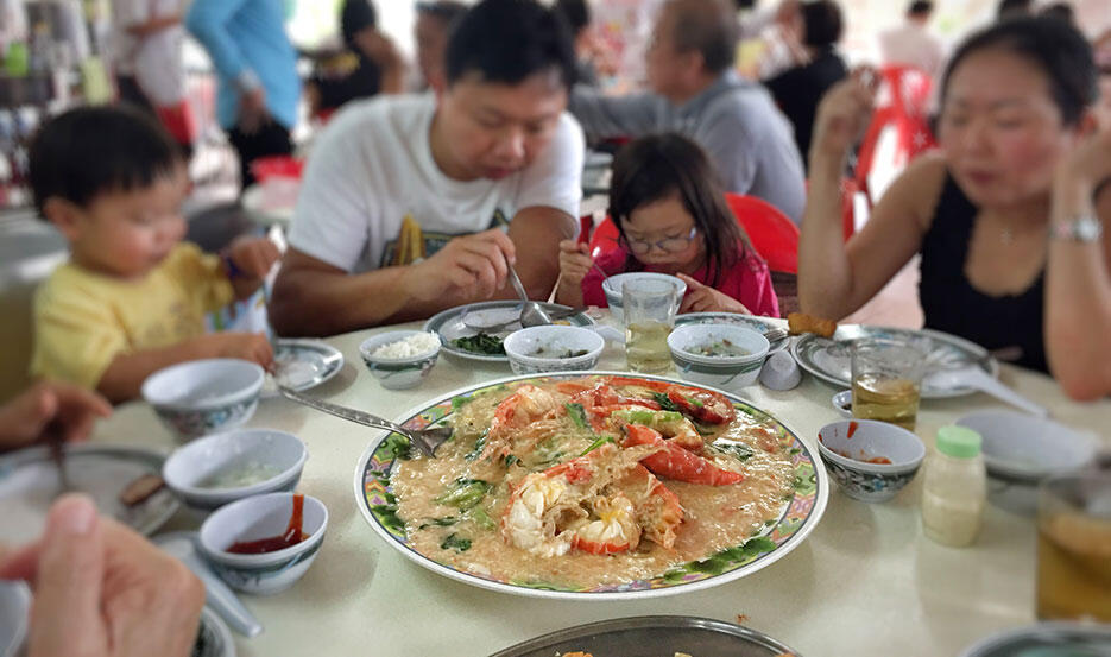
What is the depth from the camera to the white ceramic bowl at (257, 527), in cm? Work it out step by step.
Opposite edges: (196, 542), (323, 542)
Actual size parallel to the image plane: about 10.9 cm
Size in the image = 323 - 196 = 127 px
Focal length: about 700 px
Distance = focal length * actual size / size in the image = 700 * 10.9 / 127 = 60.1 cm
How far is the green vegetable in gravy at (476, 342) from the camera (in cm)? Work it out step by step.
Opposite edges: (452, 342), (504, 349)
Actual size parallel to the image plane: about 8.6 cm
Size in the image = sqrt((504 - 452)^2 + (349 - 342)^2) = 52 px
Distance = focal length * actual size / size in the image = 700 * 8.6 / 52 = 115.8 cm
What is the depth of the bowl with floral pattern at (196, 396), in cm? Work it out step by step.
Opposite edges: (152, 411), (266, 376)
Actual size parallel to the image plane: about 9.1 cm
Size in the image = sqrt((266 - 152)^2 + (411 - 376)^2) = 119 px
Distance = focal length * actual size / size in the image = 700 * 9.1 / 119 = 53.5 cm
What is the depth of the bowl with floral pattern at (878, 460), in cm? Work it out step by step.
Opposite edges: (819, 453), (926, 453)
Actual size parallel to the image plane: about 11.7 cm
Size in the image = 926 - 819 = 107 px
Distance = focal length * actual size / size in the image = 700 * 11.7 / 107 = 76.5 cm
